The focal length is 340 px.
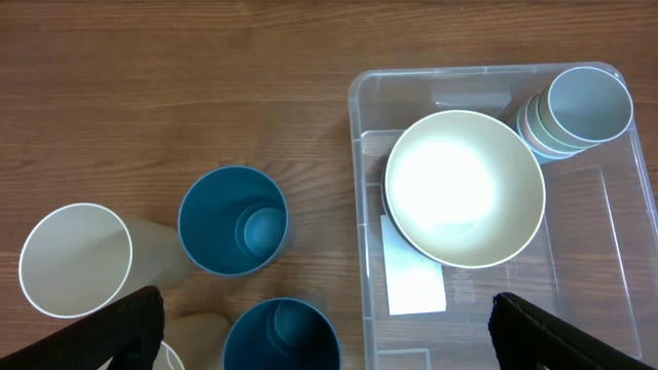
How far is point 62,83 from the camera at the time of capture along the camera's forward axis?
0.48 meters

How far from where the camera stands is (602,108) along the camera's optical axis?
12.91 inches

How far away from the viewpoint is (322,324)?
395mm

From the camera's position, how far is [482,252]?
0.35 m

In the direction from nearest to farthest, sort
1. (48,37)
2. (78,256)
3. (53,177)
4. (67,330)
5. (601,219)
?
(67,330), (78,256), (601,219), (53,177), (48,37)

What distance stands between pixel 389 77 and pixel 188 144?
0.29m

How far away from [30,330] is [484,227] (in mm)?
564

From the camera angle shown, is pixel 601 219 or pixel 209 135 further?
pixel 209 135

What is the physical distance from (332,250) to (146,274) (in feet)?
0.70

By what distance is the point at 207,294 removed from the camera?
16.45 inches

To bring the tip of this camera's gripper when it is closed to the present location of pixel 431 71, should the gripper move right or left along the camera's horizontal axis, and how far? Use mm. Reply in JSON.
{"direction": "right", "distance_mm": 101}

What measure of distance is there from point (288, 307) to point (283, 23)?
1.324 feet

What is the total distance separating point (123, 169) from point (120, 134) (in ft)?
0.17

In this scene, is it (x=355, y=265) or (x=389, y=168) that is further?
(x=355, y=265)

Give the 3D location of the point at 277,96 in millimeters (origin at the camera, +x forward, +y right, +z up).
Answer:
(474, -76, 128)

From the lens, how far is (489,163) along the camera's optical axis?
1.268 ft

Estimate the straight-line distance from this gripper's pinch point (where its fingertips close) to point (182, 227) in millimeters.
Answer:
211

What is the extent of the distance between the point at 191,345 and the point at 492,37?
21.76 inches

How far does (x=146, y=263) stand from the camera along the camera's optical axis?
291 millimetres

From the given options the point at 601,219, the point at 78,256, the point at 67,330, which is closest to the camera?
the point at 67,330

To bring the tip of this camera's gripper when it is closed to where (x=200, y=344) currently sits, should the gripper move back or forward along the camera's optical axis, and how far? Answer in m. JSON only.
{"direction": "forward", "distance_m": 0.221}

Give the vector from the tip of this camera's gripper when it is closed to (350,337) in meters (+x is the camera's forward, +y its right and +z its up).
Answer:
(0.312, 0.025, -0.152)

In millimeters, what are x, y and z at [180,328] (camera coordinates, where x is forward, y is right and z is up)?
(327, -148, -141)

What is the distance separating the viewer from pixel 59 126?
0.47m

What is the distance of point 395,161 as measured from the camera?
37.6cm

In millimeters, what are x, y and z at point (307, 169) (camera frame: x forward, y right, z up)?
(452, -31, 23)

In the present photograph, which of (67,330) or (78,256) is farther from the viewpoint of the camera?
(78,256)
